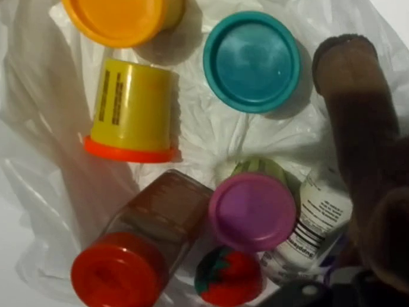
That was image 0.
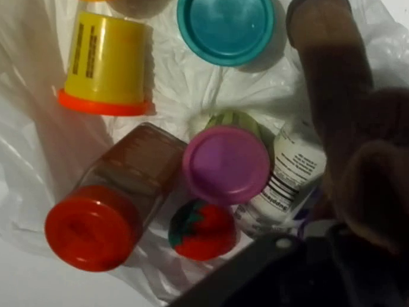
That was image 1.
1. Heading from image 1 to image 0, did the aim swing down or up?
up
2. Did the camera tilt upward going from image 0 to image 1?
no
